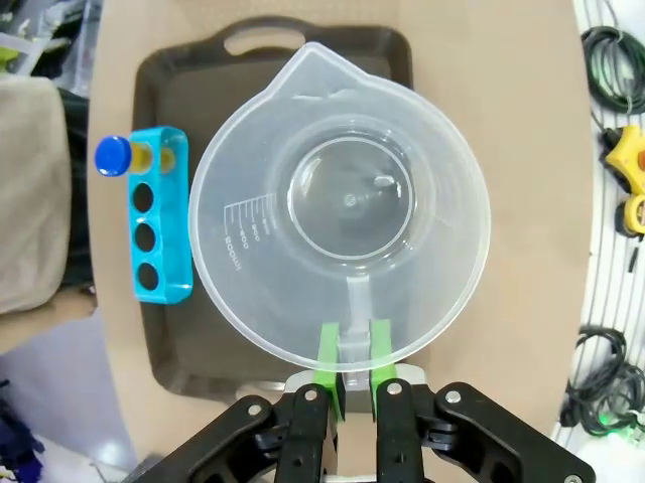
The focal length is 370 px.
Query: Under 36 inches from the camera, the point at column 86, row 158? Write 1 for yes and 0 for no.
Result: 1
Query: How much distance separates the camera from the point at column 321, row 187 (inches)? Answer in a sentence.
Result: The camera depth at the point at column 321, row 187 is 7.9 inches.
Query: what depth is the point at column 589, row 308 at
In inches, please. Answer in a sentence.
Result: The z-distance from the camera to the point at column 589, row 308 is 18.7 inches.
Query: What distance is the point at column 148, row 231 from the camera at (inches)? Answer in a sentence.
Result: From the lens, the point at column 148, row 231 is about 13.0 inches away.
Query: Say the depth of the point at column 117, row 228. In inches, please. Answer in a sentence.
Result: From where the picture was taken, the point at column 117, row 228 is about 15.3 inches away.
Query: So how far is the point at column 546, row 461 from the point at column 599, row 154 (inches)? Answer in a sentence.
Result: The vector from the point at column 546, row 461 to the point at column 599, row 154 has a length of 21.9 inches.
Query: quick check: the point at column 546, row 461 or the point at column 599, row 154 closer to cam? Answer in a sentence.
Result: Measured from the camera, the closer of the point at column 546, row 461 and the point at column 599, row 154 is the point at column 546, row 461.
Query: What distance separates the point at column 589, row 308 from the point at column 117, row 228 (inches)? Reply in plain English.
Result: Straight-line distance, the point at column 589, row 308 to the point at column 117, row 228: 27.0 inches.
